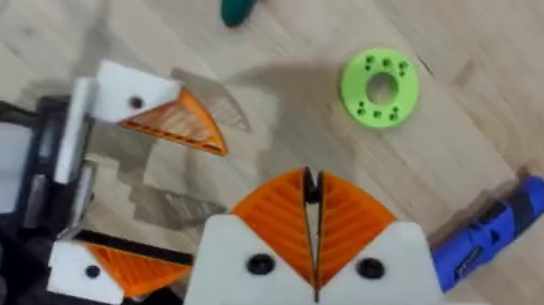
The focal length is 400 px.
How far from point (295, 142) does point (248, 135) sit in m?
0.056

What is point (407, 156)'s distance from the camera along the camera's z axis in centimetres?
47.2

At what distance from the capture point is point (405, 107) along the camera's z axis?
440 millimetres

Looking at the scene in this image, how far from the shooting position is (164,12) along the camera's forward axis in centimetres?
44.0

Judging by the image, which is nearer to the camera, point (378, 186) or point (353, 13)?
point (353, 13)

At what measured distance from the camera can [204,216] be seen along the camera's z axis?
0.482m

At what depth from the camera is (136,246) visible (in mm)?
312

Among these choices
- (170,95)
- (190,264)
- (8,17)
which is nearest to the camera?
(170,95)

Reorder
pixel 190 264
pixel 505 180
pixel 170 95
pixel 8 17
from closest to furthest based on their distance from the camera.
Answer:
pixel 170 95 < pixel 190 264 < pixel 8 17 < pixel 505 180

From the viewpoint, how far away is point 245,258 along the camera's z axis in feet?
0.472

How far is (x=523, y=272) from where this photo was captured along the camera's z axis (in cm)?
50.3

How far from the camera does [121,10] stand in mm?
439

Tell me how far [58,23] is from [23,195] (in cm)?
24.7

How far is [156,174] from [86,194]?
150 millimetres

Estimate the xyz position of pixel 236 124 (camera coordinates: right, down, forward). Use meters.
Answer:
(-0.041, -0.032, 0.462)

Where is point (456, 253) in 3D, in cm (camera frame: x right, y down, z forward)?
(21.8, 12.0, 45.5)

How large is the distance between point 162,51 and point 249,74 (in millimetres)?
95

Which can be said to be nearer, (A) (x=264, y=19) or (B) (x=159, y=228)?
(A) (x=264, y=19)

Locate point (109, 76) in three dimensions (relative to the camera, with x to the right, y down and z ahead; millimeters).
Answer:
(-106, -50, 273)

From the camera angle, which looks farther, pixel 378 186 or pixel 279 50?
pixel 378 186

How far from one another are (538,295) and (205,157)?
478 millimetres

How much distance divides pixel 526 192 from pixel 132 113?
44.2 cm

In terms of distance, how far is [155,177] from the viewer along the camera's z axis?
0.473 meters
